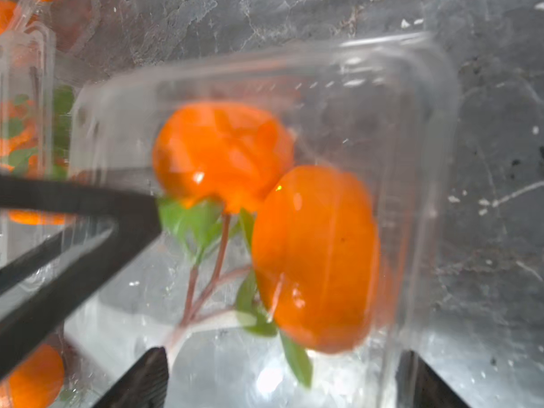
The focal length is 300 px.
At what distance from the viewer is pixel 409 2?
0.127 metres

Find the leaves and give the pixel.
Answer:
(187,216)

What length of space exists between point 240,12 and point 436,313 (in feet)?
0.607

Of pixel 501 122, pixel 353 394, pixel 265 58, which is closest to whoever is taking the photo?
pixel 501 122

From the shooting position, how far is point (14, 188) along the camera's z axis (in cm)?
7.9

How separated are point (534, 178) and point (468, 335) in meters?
0.061

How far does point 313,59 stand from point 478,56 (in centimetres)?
7.4

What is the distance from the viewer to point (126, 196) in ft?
0.317

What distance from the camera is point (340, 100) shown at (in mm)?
144

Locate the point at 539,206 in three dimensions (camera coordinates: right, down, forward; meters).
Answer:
(0.096, 0.001, 0.103)

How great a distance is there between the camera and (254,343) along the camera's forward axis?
173 mm

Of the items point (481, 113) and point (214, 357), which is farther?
point (214, 357)

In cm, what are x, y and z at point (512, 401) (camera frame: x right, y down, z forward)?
(8.9, 6.8, 10.9)

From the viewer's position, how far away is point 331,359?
0.478 feet

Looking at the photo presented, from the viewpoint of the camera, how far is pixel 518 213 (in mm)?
107

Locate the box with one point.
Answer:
(424, 110)

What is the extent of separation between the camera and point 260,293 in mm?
118

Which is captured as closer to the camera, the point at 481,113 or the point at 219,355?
the point at 481,113

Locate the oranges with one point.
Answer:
(316,258)

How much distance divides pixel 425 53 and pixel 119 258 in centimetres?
13.8
